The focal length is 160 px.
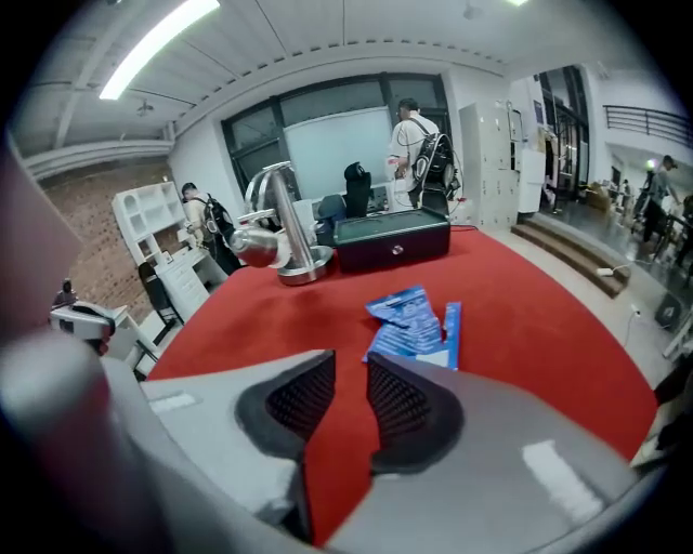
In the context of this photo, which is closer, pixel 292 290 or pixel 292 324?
pixel 292 324

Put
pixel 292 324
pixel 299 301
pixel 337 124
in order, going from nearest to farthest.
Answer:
pixel 292 324 < pixel 299 301 < pixel 337 124

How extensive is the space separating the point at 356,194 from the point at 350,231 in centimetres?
145.9

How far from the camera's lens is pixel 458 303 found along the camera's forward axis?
202 millimetres

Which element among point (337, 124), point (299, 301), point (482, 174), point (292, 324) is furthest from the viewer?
point (337, 124)

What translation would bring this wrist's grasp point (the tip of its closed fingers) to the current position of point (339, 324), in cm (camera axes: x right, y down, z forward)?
(-0.8, 2.3, 12.2)

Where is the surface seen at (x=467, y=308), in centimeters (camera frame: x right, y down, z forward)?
(16.2, 5.2, 19.4)

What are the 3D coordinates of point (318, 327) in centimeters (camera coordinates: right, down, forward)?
(-4.5, 8.2, 23.0)

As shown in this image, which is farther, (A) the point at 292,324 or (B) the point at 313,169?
(B) the point at 313,169

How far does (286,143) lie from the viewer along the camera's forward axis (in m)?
2.023

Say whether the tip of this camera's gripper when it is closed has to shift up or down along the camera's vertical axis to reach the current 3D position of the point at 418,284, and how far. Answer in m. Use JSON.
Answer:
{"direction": "up", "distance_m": 0.031}

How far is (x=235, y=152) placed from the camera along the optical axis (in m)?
1.955

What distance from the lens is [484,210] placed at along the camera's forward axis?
1.891 m

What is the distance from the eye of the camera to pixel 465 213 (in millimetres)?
2072

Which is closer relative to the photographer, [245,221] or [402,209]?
[245,221]

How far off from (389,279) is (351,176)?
1.664 m

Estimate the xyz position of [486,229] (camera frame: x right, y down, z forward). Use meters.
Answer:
(2.085, -0.630, 2.023)

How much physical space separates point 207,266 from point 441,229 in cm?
323.9

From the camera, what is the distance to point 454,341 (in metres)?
0.151

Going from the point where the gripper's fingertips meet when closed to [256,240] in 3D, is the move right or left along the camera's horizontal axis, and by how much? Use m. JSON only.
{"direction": "left", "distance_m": 0.113}

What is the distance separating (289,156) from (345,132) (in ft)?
3.055

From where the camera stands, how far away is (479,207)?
1898 mm

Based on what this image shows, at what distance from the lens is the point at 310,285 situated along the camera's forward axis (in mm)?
334

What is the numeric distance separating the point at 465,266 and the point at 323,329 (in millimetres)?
276

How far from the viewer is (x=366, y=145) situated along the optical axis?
2.132 m

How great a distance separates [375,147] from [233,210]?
2.412 meters

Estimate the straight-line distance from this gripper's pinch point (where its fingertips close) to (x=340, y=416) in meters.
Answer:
0.086
